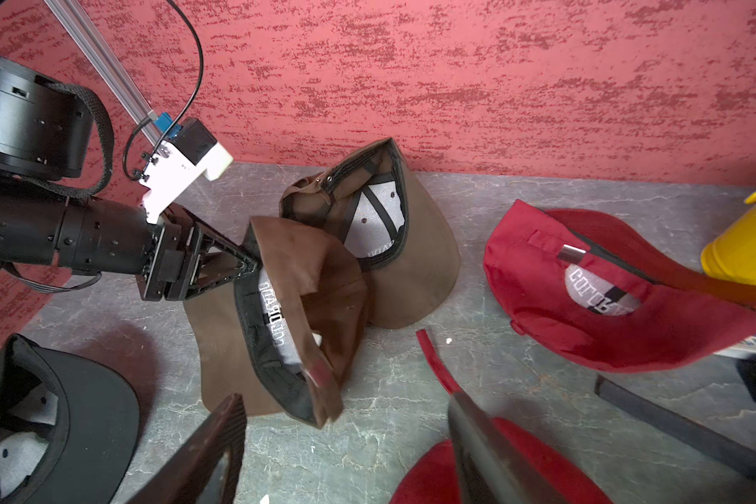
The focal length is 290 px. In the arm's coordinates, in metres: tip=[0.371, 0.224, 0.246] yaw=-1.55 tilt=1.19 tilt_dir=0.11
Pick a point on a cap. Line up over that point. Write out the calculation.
Cap: at (368, 202)
Where the gripper would land: (398, 477)
Error right in the picture ~ -0.008 m
Error up in the picture ~ 0.334 m
Picture right, in the arm's axes = (cos(yaw), sin(yaw)) = (cos(-1.55), sin(-1.55)) = (0.021, -1.000)
Picture up, in the arm's axes = (-sin(yaw), cos(yaw)) = (1.000, 0.021)
Move = error right * picture right + error up * picture up = -0.008 * (0.021, -1.000) + 0.334 * (1.000, 0.021) = (0.334, 0.015) m
Goal = tip + move = (0.371, 0.224) + (0.334, 0.015) = (0.705, 0.239) m
Distance to move = sqrt(0.334**2 + 0.015**2) = 0.334 m
Lined up to begin with (within 0.02 m)? 0.334 >= 0.02, so no
